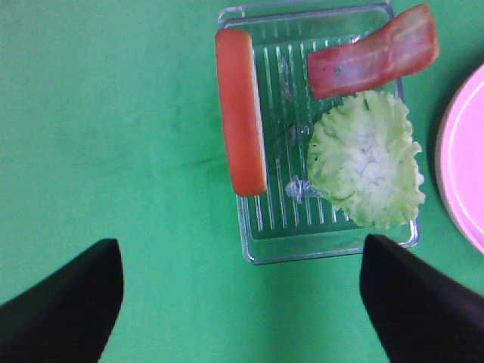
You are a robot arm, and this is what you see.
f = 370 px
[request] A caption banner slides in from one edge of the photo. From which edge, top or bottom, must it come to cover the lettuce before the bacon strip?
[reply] bottom
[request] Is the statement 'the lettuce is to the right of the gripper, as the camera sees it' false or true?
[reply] true
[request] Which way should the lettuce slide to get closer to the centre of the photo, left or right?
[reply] left
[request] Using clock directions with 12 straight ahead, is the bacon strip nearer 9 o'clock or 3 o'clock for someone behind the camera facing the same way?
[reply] 3 o'clock
